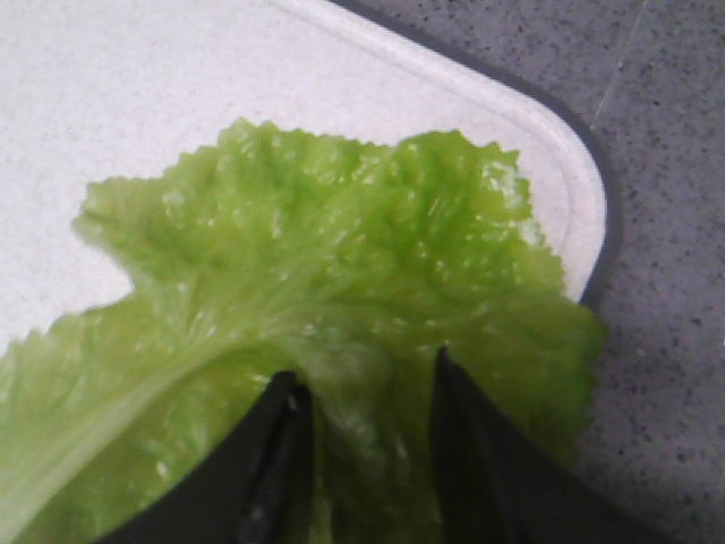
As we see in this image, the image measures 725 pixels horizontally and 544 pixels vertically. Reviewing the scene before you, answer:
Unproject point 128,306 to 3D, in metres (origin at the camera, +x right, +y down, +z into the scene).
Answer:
(-0.054, 0.011, 0.131)

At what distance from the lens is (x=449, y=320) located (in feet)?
0.42

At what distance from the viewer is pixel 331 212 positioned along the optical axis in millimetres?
141

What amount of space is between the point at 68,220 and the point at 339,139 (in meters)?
0.08

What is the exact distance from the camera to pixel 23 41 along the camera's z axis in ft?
0.55

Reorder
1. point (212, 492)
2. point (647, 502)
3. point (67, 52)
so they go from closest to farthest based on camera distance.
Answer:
point (212, 492), point (647, 502), point (67, 52)

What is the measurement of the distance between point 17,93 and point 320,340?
0.387ft

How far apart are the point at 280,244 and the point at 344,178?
0.03 m

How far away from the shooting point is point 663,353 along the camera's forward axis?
159 millimetres

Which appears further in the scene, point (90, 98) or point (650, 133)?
point (650, 133)

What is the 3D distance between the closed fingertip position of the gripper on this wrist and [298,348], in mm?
20

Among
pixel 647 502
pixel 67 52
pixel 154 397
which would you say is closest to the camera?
pixel 154 397

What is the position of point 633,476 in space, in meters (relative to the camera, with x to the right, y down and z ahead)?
(0.072, 0.057, 0.148)

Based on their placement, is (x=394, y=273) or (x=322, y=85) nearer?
(x=394, y=273)

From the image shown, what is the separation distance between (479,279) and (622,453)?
6.1 cm

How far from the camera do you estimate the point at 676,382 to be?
0.16 metres

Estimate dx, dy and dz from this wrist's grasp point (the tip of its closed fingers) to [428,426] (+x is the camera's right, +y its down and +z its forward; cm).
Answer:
(0.8, -0.5, -2.8)

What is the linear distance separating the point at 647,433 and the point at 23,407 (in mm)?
154

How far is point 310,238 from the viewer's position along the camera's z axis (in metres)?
0.14

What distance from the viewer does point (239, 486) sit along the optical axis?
0.07m

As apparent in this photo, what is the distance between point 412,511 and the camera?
0.11m

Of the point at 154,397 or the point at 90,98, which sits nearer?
the point at 154,397

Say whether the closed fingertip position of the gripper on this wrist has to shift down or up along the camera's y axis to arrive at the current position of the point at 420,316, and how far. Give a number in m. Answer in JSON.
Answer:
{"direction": "up", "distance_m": 0.019}

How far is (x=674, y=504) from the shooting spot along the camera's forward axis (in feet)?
0.48

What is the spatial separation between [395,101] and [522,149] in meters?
0.04

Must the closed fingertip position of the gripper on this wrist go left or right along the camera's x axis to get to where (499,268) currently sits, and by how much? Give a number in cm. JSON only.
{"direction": "right", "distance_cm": 3.3}

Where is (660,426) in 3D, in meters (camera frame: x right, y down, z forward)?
(0.082, 0.045, 0.153)
